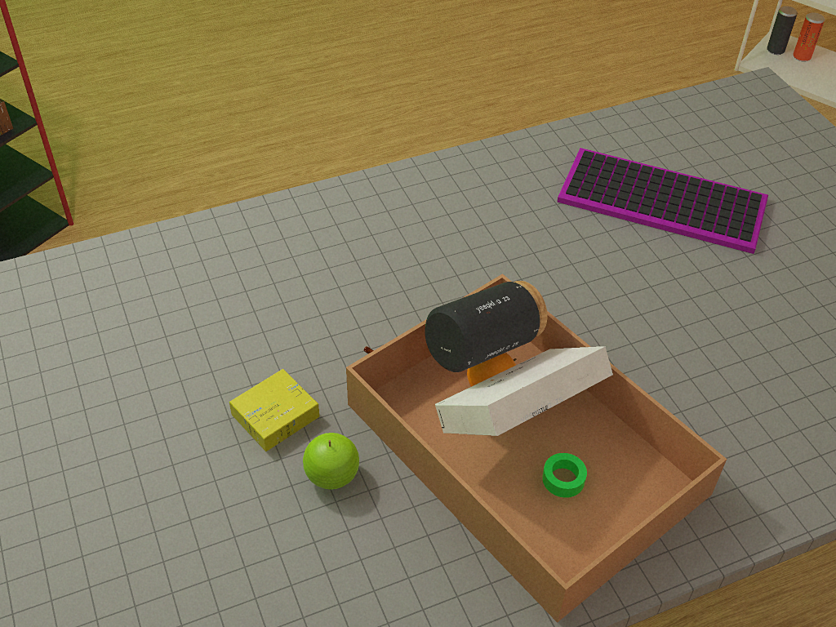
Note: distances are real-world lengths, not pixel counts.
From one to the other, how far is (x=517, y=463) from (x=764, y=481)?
0.300m

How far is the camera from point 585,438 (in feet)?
4.193

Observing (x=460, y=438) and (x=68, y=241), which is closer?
(x=460, y=438)

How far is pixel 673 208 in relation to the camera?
155.2 cm

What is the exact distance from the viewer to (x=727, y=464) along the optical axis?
125.9cm

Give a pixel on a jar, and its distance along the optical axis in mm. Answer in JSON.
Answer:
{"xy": [485, 325], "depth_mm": 1208}

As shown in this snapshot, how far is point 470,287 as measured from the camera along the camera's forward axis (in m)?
1.455

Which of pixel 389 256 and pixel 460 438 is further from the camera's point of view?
pixel 389 256

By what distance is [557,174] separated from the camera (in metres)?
1.628

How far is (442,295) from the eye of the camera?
1443mm

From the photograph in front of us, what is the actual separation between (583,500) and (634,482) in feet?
0.231

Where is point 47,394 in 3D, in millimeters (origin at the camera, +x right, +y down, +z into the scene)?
(-474, 104, 1312)

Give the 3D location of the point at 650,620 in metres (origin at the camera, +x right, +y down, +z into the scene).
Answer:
(0.414, 0.548, 1.830)

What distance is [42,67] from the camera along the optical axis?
293.9 centimetres

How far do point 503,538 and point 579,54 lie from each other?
2.199m

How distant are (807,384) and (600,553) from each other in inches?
15.61

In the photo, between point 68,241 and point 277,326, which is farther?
point 68,241

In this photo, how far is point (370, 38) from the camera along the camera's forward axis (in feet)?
10.075
